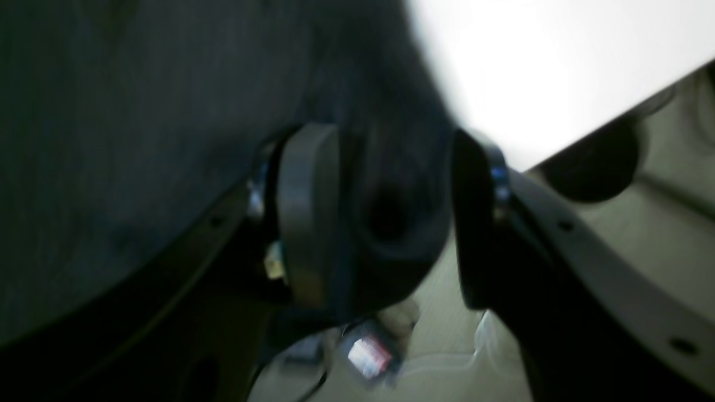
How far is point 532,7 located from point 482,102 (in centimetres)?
3.4

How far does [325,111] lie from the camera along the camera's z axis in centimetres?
14.0

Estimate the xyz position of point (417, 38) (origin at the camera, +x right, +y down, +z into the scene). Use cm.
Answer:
(2.0, -5.4, 13.6)

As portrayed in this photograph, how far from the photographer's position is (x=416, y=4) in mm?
136

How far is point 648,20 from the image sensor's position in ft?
0.413

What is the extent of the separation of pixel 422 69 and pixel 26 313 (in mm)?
181

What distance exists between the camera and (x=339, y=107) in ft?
0.454

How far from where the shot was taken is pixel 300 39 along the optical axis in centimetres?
13.6

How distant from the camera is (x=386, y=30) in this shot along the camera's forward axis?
12.9cm

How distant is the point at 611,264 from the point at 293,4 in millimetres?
116

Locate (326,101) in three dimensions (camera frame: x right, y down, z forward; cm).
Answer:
(-1.0, -3.3, 13.9)

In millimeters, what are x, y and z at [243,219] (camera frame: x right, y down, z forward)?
(-23, 4, 87)

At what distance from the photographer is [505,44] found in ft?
0.441

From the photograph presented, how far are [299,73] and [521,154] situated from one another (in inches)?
3.22

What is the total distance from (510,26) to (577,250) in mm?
93

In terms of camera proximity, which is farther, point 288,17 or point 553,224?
point 288,17

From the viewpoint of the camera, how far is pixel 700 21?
0.124 m

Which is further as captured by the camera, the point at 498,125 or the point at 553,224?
the point at 498,125

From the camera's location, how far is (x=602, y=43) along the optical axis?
0.130 meters

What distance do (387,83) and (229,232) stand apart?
0.075 meters
